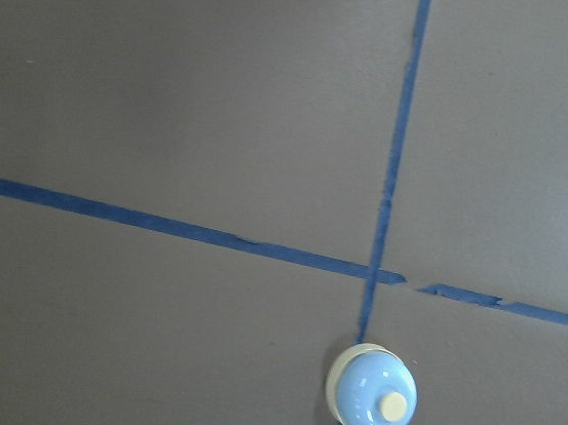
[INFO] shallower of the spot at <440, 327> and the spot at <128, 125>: The spot at <128, 125>.
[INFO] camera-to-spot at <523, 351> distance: 41 cm.
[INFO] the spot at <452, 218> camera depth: 39 cm.
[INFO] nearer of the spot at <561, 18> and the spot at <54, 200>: The spot at <54, 200>.
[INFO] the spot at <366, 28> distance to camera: 36 cm.
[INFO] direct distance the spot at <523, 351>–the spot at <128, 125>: 37 cm.
